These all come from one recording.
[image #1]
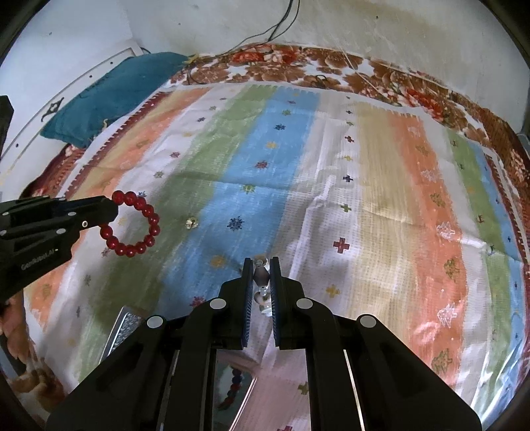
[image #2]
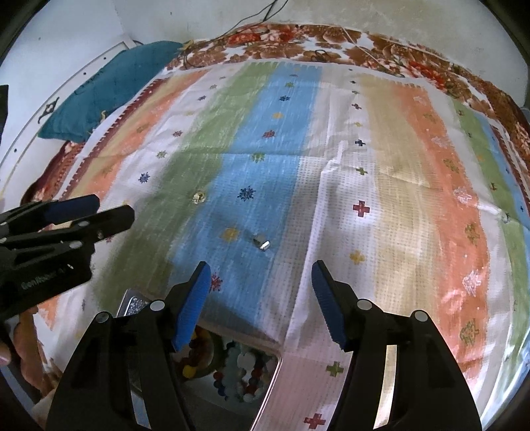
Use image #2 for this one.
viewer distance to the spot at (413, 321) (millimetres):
60
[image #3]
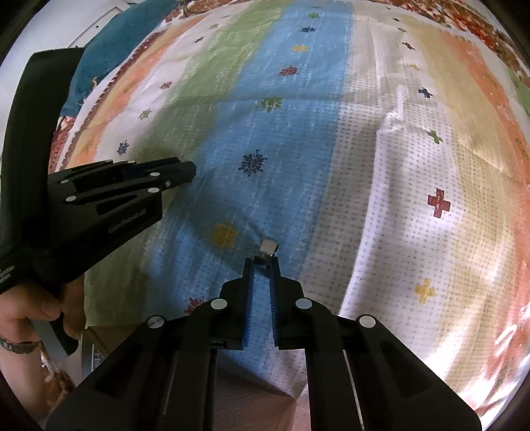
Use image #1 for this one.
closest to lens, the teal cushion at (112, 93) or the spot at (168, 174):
spot at (168, 174)
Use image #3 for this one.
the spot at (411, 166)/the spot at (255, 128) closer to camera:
spot at (411, 166)
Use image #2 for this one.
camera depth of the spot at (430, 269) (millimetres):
169
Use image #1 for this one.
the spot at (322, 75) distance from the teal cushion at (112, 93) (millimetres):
744
